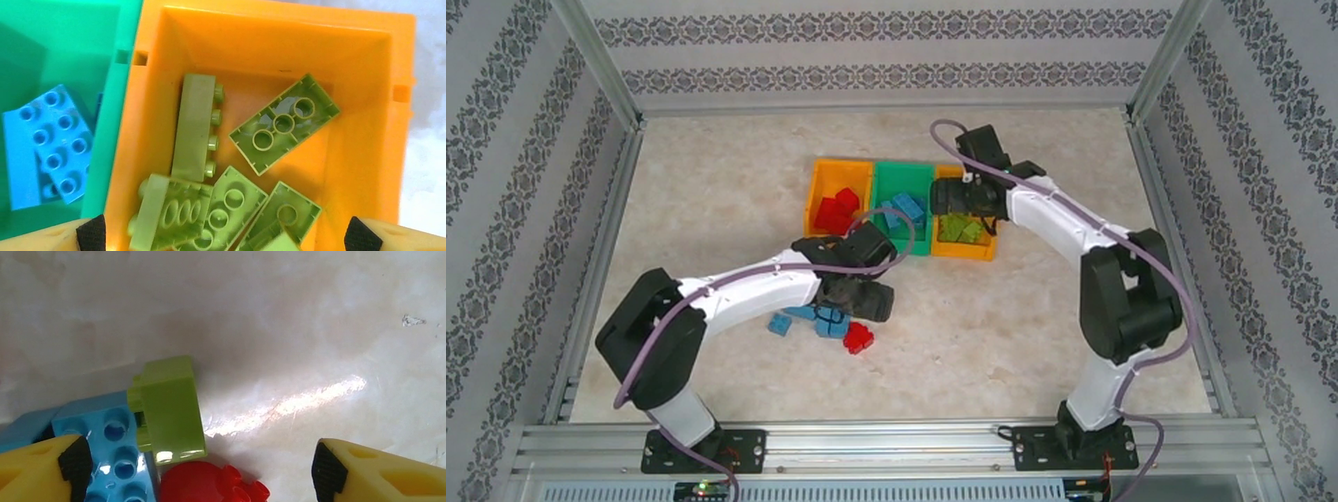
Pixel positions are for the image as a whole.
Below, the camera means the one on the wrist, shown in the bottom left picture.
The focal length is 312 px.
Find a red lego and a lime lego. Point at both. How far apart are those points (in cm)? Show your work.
Red lego: at (211, 493), depth ≈ 12.4 cm
Lime lego: at (169, 412), depth ≈ 10.8 cm
Offset in the image plane ≈ 4.0 cm
Depth offset = 12.4 - 10.8 = 1.6 cm
Straight-line distance = √(offset in the image plane² + depth offset²) = √(4.0² + 1.6²) = 4.3 cm
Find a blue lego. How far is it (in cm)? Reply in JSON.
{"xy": [112, 462], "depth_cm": 12.1}
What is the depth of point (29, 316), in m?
0.13
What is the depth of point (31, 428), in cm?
11.5
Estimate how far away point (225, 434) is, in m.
0.14
